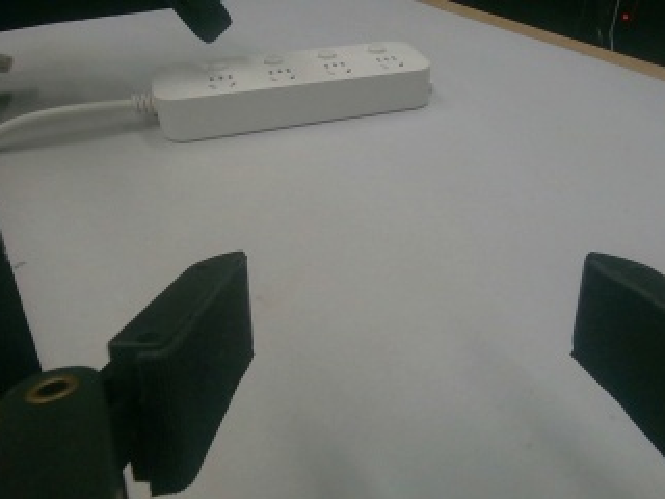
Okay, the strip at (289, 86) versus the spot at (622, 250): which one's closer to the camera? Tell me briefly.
The closer one is the spot at (622, 250).
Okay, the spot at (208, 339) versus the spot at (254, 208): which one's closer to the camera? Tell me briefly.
The closer one is the spot at (208, 339).
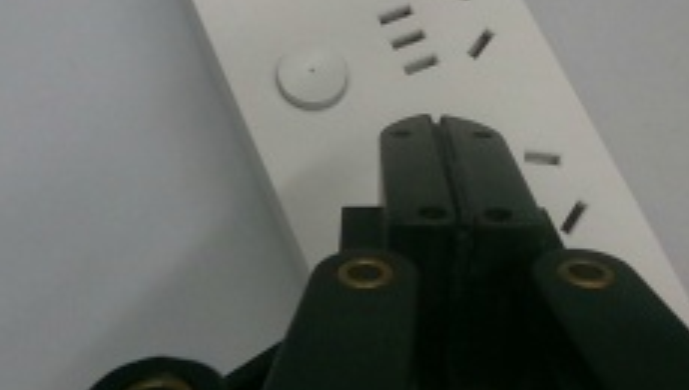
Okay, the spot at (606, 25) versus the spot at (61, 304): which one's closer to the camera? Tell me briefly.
The closer one is the spot at (61, 304).
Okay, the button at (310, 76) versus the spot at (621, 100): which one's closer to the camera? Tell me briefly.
The closer one is the button at (310, 76).
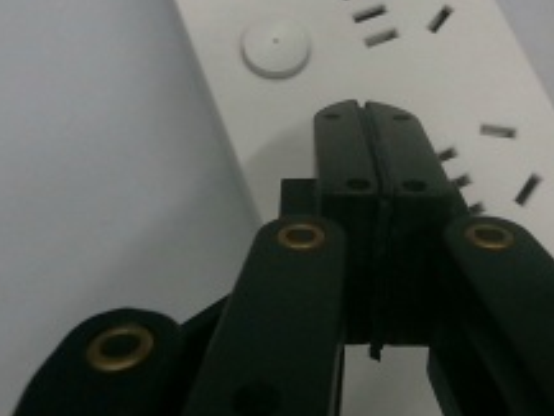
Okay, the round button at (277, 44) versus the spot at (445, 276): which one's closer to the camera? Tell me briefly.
The closer one is the spot at (445, 276).
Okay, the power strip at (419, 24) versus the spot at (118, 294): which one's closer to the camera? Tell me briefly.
The closer one is the power strip at (419, 24).
